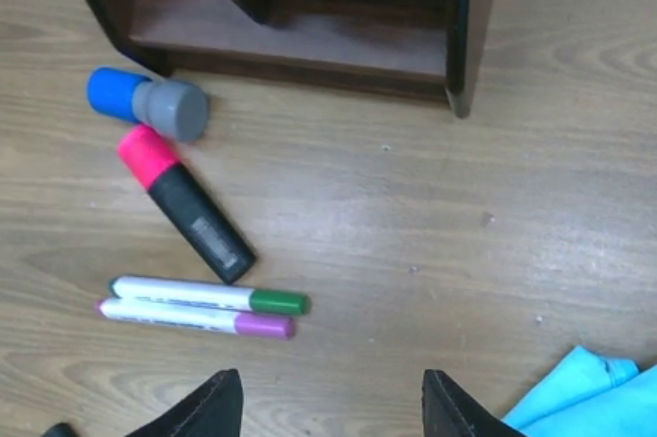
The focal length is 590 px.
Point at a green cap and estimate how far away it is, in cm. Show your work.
Pixel: (264, 302)
Endpoints: (249, 300), (309, 305)
Span in pixels = √((309 − 249)² + (305 − 300)²) = 60 px
True span ≈ 3.4 cm
Depth = focal length × true span ÷ span in pixels = 590 × 3.4 ÷ 60 = 33.4 cm
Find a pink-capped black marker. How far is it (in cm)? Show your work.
Pixel: (146, 152)
Endpoints: (129, 132), (242, 273)
Span in pixels = √((242 − 129)² + (273 − 132)²) = 181 px
True span ≈ 10.7 cm
Depth = focal length × true span ÷ span in pixels = 590 × 10.7 ÷ 181 = 34.9 cm
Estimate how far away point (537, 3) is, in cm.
30.5
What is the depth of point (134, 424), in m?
0.363
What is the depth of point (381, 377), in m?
0.326
